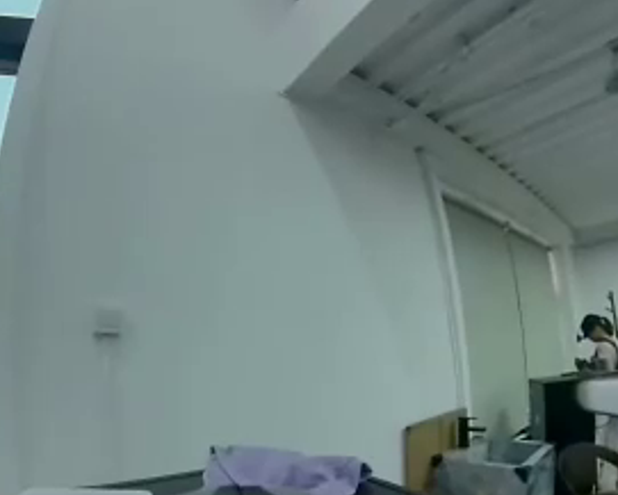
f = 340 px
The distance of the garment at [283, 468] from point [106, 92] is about 138.4 centimetres.
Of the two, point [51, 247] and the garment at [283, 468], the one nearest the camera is the garment at [283, 468].
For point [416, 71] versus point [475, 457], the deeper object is point [416, 71].
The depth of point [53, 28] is 109.4 centimetres.
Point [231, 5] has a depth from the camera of 174.9 centimetres.
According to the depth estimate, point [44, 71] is 101.9 centimetres from the camera.
